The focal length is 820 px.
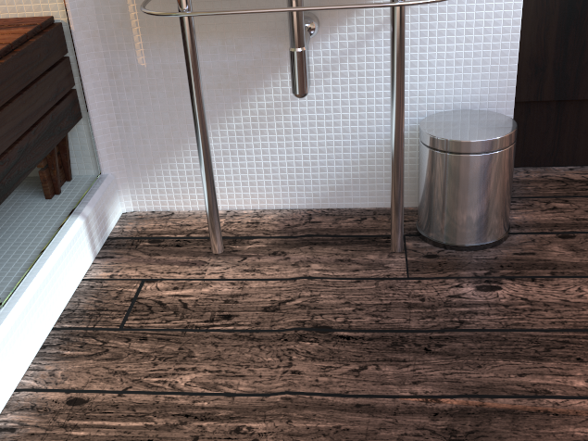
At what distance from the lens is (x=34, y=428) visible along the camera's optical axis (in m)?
1.44

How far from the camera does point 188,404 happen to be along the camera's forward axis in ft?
4.84

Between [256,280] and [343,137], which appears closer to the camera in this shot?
[256,280]

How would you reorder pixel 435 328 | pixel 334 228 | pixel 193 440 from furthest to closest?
pixel 334 228 → pixel 435 328 → pixel 193 440

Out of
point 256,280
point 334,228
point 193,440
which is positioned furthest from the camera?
point 334,228

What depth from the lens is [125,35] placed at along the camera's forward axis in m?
1.99

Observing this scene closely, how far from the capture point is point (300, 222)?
211 cm

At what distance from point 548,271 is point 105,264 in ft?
3.36

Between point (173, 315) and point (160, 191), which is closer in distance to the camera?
point (173, 315)

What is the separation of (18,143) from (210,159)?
0.40 m

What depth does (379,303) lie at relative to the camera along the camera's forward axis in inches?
68.7

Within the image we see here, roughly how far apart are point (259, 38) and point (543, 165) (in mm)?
917

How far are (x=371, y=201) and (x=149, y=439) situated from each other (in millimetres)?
983

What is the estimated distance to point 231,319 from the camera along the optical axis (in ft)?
5.64

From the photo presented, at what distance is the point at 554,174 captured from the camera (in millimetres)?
2297

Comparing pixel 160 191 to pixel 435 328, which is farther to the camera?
pixel 160 191

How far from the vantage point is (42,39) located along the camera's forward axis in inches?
69.8

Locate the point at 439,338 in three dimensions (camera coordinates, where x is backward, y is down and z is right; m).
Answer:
(-1.62, 0.23, 0.28)

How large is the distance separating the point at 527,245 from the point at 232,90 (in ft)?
2.62

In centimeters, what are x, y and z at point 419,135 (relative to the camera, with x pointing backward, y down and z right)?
(-189, -19, 29)

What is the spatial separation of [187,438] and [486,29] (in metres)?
1.15

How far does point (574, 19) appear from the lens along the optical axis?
6.99 feet

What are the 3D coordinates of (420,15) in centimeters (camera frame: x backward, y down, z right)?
(-191, -47, 29)
